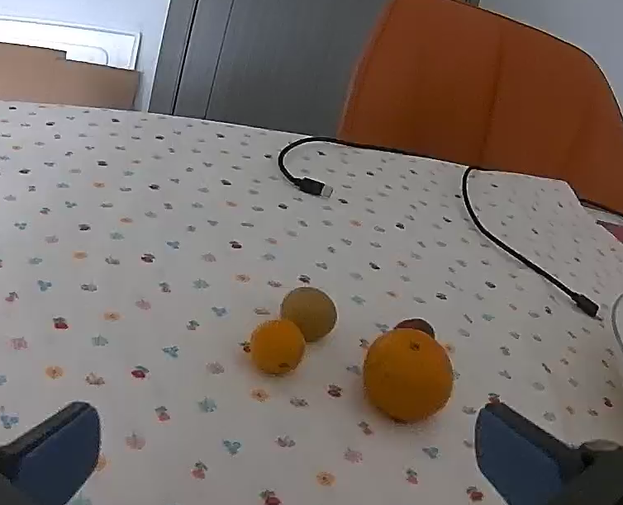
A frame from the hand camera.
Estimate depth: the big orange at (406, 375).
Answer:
254 millimetres
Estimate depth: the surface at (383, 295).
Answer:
350 millimetres
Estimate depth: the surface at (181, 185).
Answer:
401 millimetres
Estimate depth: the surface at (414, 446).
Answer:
254 millimetres
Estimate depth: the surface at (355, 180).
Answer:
488 millimetres
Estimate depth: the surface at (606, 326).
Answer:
402 millimetres
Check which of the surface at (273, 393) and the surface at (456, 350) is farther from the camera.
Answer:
the surface at (456, 350)
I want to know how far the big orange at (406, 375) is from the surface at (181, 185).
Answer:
217 millimetres
